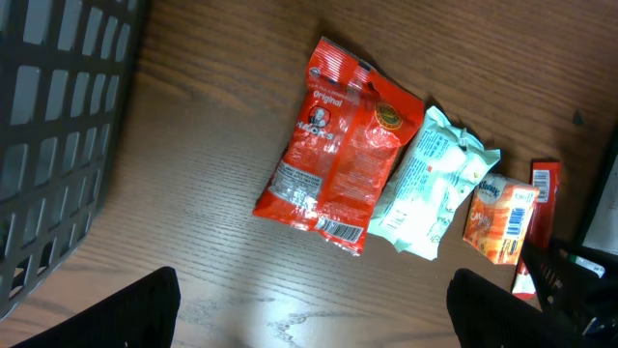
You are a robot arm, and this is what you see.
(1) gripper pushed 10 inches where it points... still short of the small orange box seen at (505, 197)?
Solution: no
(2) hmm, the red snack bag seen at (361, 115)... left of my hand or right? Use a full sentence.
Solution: To line up with the red snack bag seen at (361, 115), the gripper must shift right.
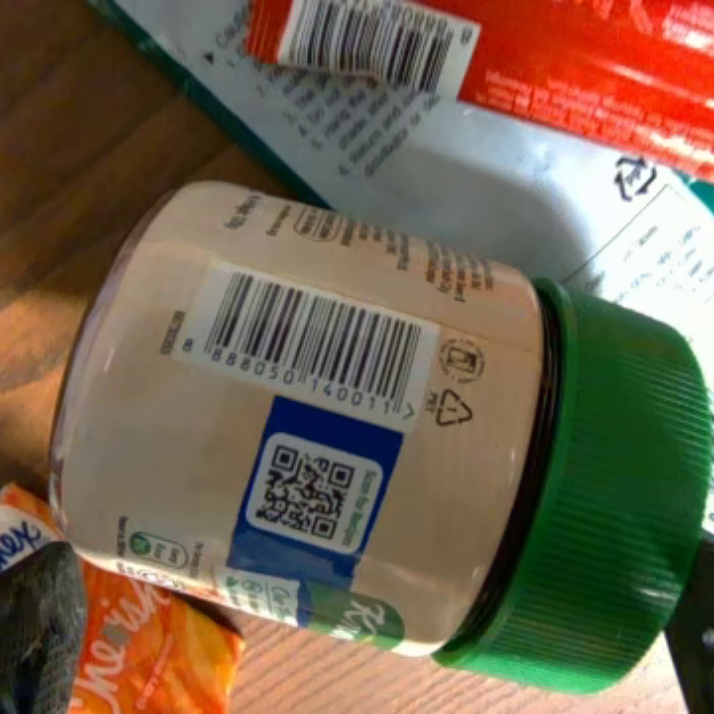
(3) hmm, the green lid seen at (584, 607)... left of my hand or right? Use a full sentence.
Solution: To line up with the green lid seen at (584, 607), the gripper must shift right.
